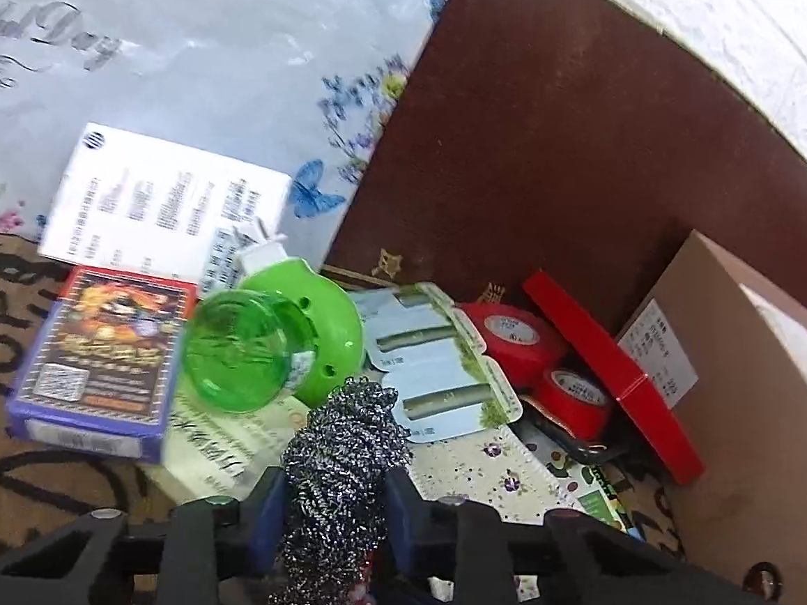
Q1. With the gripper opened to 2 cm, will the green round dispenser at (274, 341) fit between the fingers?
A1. no

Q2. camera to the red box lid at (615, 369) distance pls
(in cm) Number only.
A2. 22.4

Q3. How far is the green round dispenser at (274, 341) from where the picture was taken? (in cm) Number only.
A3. 18.2

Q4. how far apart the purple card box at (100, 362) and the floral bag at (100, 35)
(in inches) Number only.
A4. 7.3

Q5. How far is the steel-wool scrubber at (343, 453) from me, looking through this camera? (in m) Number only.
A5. 0.140

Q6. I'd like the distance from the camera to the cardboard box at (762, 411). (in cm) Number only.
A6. 20.9

